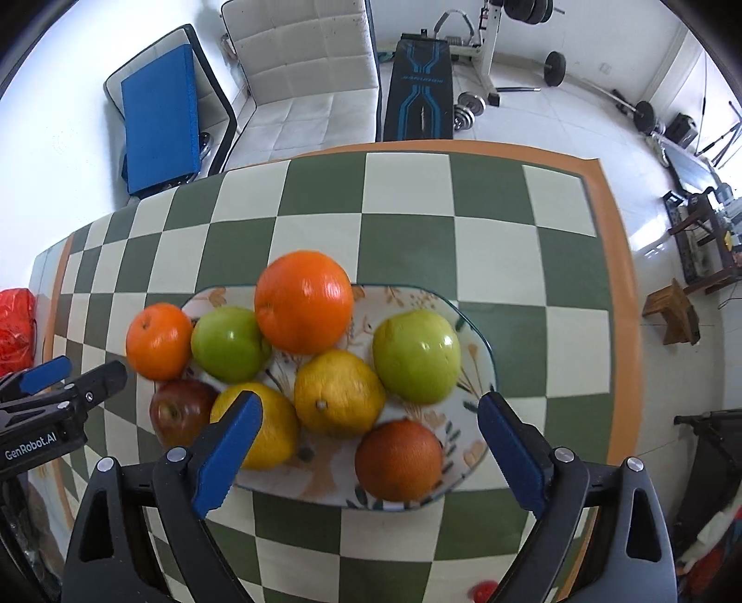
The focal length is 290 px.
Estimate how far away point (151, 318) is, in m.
0.16
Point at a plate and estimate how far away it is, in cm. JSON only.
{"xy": [320, 474], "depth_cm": 18.6}
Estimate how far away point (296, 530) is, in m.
0.19
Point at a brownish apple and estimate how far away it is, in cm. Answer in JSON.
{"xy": [181, 405], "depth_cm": 15.9}
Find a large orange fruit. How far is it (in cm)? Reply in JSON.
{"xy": [302, 294], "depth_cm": 14.9}
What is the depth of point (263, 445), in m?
0.15
